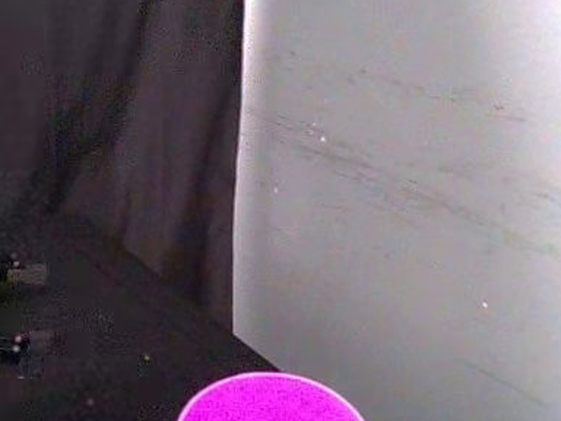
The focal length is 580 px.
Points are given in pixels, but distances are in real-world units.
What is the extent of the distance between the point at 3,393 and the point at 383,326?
56.5 centimetres

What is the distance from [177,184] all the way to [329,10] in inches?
15.36

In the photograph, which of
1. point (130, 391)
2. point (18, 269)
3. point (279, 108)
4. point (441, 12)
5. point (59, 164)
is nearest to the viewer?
point (18, 269)

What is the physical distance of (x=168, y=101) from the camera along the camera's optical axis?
0.994 metres

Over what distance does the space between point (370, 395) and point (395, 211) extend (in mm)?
311

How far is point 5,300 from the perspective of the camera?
66.8 cm

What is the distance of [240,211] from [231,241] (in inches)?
4.46

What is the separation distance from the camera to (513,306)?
738mm

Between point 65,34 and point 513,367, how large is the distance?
0.785 meters

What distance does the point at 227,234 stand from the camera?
99.9cm

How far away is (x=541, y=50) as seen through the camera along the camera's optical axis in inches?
26.88

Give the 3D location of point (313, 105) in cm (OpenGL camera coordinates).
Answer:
(5.0, 16.6, -93.9)

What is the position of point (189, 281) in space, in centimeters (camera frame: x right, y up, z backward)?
(-16.9, -13.1, -104.4)

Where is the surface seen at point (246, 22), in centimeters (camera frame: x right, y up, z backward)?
(-6.3, 33.1, -103.0)

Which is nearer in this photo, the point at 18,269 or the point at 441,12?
the point at 18,269

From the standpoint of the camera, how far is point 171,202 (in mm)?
1043

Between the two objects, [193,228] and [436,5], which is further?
[193,228]

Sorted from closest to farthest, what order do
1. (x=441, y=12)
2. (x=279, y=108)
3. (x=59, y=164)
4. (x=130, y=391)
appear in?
(x=130, y=391) → (x=441, y=12) → (x=59, y=164) → (x=279, y=108)

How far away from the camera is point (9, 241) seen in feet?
2.697

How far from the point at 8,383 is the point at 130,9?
0.618 m

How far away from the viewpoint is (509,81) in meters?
0.713

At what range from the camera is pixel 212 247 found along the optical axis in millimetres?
1000

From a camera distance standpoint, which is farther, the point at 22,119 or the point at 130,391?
the point at 22,119
